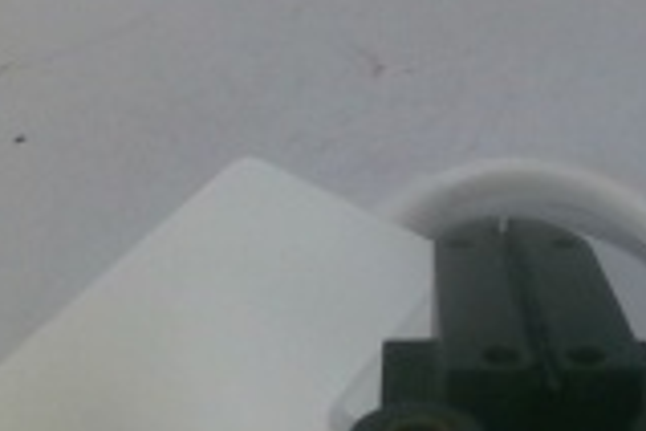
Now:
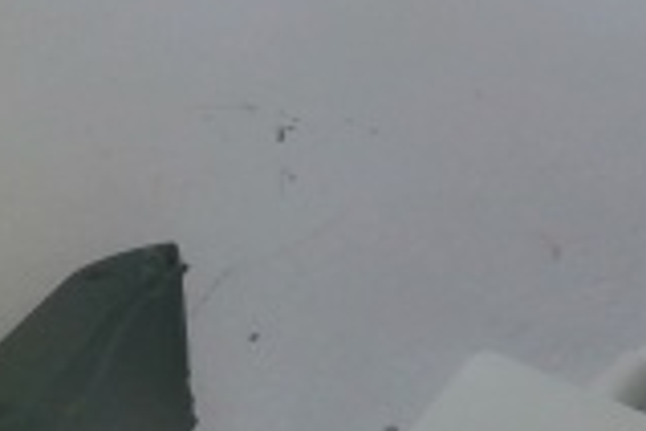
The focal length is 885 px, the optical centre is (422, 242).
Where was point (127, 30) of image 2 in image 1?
out of view
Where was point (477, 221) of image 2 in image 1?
[297, 32]
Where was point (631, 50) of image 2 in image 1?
out of view
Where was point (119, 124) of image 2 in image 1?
out of view
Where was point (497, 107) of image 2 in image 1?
out of view
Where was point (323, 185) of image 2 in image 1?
out of view
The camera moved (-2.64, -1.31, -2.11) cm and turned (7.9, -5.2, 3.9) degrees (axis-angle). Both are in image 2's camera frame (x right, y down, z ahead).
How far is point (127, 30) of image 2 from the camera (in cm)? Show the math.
In image 1: out of view, so can't triangulate
Estimated depth ≈ 34.8 cm
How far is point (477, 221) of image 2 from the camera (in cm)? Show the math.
In image 1: (297, 32)
Lens distortion: small
Without the rotation = (297, 32) rotated by (-7.9, 5.2, -3.9) degrees = (371, 165)
Parallax in x = 371 − 477 = -106 px
Pixels from centre = 371 − 422 = -51 px
Depth = (focal length × move right − pixels from centre × move ahead) / parallax = (885 × (-2.64) − (-51) × (-2.11)) / (-106) = (-2336.4 − 107.61) / (-106) = -2444.01 / (-106) = 23.1 cm
